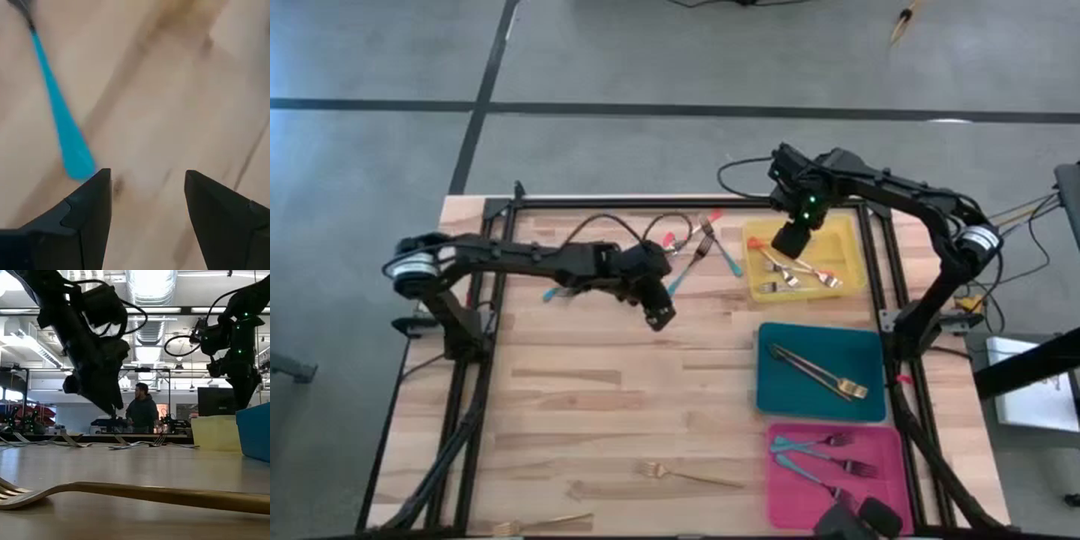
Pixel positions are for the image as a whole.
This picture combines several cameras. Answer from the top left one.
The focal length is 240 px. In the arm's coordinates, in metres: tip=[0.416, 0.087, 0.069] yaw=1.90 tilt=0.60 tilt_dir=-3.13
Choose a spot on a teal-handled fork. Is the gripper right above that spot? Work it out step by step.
Teal-handled fork: at (59, 124)
Spot straight below the gripper: (121, 183)
Error right in the picture ~ -0.045 m
Error up in the picture ~ 0.042 m
Picture right, in the arm's axes = (cos(yaw), sin(yaw)) = (cos(1.90), sin(1.90)) = (-0.323, 0.946)
Picture up, in the arm's axes = (-sin(yaw), cos(yaw)) = (-0.946, -0.323)
Move = error right * picture right + error up * picture up = -0.045 * (-0.323, 0.946) + 0.042 * (-0.946, -0.323) = (-0.025, -0.056) m
Target = tip + move = (0.416, 0.087) + (-0.025, -0.056) = (0.391, 0.031) m
Distance to move = sqrt((-0.025)**2 + (-0.056)**2) = 0.061 m
Lined up (within 0.02 m)? 0.061 >= 0.02, so no
